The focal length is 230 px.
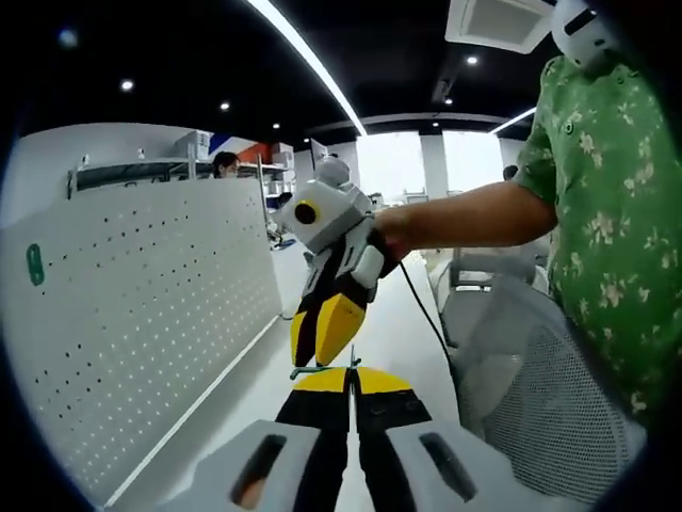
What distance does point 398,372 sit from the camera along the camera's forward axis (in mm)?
351

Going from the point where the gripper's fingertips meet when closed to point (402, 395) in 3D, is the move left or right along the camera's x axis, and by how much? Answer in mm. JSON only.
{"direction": "right", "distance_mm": 24}

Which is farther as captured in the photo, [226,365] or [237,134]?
[237,134]

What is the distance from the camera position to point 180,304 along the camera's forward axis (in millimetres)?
290

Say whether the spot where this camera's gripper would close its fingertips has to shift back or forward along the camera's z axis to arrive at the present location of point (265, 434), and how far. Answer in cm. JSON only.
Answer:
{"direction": "back", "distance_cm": 7.6}

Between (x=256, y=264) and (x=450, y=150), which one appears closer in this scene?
(x=256, y=264)

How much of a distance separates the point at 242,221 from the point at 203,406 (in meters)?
0.392

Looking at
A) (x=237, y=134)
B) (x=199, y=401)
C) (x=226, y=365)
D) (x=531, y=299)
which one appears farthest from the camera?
(x=237, y=134)

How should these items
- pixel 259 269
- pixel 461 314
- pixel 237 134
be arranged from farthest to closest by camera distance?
1. pixel 237 134
2. pixel 461 314
3. pixel 259 269

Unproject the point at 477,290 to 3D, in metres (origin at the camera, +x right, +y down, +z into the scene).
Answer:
(0.704, 0.158, 1.053)

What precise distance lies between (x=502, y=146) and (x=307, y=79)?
4.886m

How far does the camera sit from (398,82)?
2873mm

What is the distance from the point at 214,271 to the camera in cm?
37.5

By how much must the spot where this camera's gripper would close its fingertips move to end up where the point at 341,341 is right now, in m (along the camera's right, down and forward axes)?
(-0.001, 0.007, 0.029)

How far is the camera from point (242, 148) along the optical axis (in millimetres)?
3710

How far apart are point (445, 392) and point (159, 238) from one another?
0.502 m

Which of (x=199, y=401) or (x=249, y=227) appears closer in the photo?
(x=199, y=401)

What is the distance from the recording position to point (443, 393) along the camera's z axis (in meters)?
0.285

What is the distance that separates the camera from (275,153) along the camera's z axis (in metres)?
4.593

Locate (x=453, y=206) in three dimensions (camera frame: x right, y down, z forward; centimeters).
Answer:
(13.7, -7.0, 26.0)

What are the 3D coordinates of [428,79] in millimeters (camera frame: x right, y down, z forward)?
(1382, -3035, 2666)

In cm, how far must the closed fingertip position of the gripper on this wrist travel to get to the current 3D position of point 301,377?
29.8

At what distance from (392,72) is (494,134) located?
3497 millimetres

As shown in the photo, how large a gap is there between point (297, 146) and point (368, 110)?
2.132 m

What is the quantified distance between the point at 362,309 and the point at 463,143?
5.981 metres

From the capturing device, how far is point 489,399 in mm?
223

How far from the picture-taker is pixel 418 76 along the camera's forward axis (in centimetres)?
260.1
